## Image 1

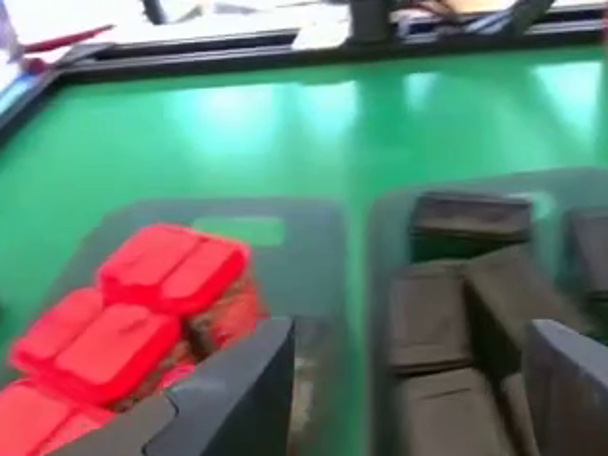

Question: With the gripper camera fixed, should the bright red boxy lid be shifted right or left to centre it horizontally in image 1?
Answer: right

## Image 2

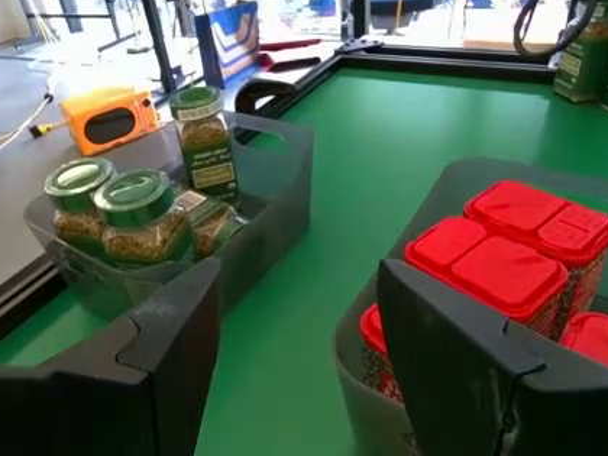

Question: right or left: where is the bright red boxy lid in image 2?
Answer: right

